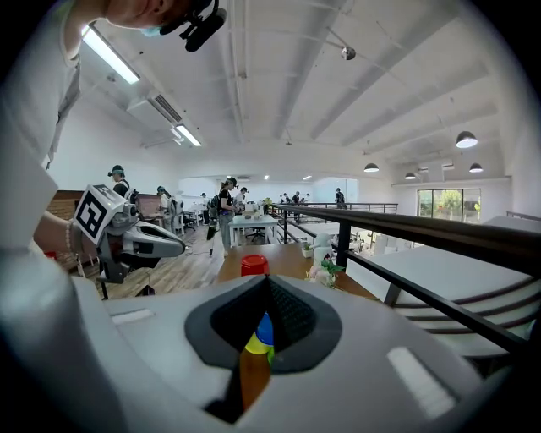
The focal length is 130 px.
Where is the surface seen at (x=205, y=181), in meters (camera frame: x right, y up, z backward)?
(-2.509, 1.237, -4.694)

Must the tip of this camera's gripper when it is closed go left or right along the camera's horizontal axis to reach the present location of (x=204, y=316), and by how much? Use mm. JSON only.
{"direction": "left", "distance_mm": 25}

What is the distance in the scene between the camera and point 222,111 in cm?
275.6

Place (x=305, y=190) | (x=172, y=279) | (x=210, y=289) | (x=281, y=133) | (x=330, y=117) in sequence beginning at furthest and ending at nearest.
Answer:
(x=305, y=190), (x=281, y=133), (x=330, y=117), (x=172, y=279), (x=210, y=289)

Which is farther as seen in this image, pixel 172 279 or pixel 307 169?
pixel 307 169

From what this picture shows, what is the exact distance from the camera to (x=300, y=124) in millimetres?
3505

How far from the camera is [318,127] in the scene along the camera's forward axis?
363.5cm

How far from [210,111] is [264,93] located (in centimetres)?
146.9

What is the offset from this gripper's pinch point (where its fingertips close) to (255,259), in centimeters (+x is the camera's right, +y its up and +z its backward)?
(-1.8, -3.2, -11.9)

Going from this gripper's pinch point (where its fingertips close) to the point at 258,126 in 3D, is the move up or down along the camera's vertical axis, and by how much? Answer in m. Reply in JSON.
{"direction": "up", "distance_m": 2.736}

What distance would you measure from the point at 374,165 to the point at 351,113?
1782mm

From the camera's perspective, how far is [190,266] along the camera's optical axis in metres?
2.005

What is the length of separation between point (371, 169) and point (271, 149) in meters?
3.421

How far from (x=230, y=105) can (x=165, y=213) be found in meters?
3.432

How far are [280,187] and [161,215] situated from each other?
4.094m

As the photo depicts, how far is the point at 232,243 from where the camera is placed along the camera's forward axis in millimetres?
2171

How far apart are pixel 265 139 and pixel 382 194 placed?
5423mm

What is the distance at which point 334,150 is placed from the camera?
13.913ft

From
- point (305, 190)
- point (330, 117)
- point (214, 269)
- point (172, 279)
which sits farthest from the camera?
point (305, 190)

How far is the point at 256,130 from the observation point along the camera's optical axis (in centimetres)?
373.5

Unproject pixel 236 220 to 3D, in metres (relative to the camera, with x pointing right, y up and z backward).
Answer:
(-0.630, -0.146, -2.393)

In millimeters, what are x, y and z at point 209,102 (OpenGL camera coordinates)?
(-1452, 2660, -2361)

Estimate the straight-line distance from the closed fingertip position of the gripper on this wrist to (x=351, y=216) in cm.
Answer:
60.7

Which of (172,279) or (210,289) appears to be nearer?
(210,289)

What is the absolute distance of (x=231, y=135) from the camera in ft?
12.749

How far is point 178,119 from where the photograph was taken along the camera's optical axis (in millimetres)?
2007

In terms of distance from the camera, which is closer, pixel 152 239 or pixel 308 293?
pixel 308 293
